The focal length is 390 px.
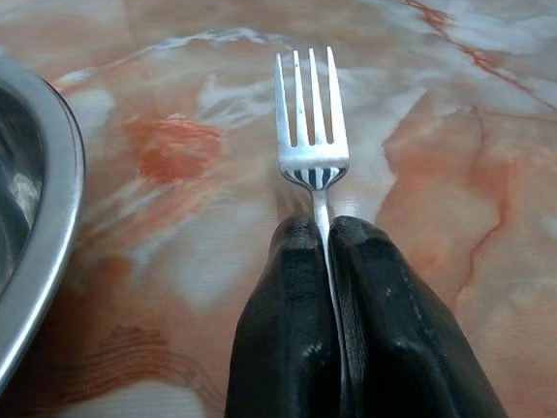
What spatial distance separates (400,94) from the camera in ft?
0.62

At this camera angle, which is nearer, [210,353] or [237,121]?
[210,353]

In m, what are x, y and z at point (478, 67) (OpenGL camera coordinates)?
(0.109, 0.078, -0.211)

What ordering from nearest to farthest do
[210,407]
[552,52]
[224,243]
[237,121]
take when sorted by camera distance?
[210,407] < [224,243] < [237,121] < [552,52]

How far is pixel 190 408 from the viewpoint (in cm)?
9.3

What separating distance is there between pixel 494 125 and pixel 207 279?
144 mm

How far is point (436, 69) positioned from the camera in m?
0.21

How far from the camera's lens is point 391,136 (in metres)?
0.17

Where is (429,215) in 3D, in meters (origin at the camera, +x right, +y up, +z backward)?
(0.052, -0.002, -0.135)

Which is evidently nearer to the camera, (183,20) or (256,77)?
(256,77)

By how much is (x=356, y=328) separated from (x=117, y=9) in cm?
28.1

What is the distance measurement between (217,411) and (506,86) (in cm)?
20.1

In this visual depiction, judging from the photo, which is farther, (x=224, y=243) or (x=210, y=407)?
(x=224, y=243)

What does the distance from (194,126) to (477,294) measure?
12.7 cm

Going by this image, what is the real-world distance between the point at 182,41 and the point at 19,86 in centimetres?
14.1

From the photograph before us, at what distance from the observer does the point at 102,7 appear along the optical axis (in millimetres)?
267

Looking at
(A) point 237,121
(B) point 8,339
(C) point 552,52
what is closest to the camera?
(B) point 8,339

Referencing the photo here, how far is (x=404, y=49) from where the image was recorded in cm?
22.5

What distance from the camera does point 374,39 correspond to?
0.765 ft

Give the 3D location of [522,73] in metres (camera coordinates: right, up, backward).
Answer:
(0.132, 0.073, -0.207)

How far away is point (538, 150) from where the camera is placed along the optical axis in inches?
6.36

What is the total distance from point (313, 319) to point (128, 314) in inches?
2.72

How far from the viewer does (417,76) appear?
203 mm
